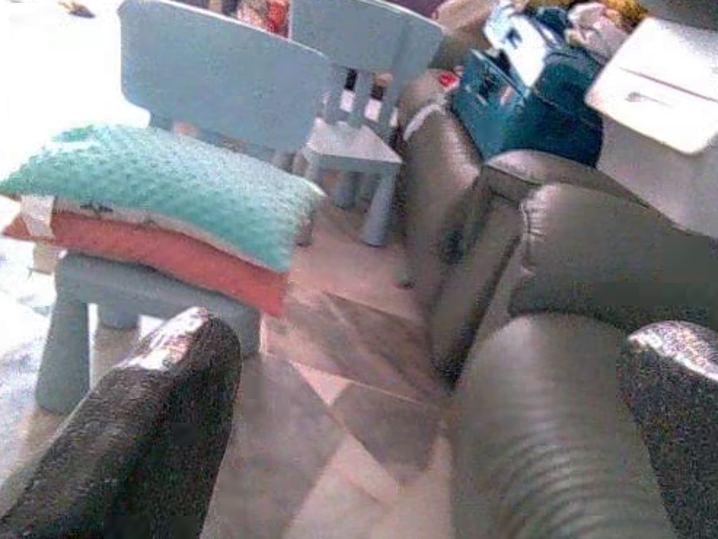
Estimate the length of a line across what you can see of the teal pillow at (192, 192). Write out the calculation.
Actual size ≈ 40.6 cm
Edges: (42, 150), (301, 223)
Size in the image = sqrt((301 - 42)^2 + (223 - 150)^2) = 269 px
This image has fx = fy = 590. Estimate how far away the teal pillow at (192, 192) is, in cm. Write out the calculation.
Depth = focal length * actual size / size in the image = 590 * 40.6 / 269 = 89.0 cm
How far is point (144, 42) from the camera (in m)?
1.015
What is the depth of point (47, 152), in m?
0.897
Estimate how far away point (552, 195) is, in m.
0.976
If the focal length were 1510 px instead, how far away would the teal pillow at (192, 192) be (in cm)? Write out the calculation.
Depth = focal length * actual size / size in the image = 1510 * 40.6 / 269 = 227.9 cm
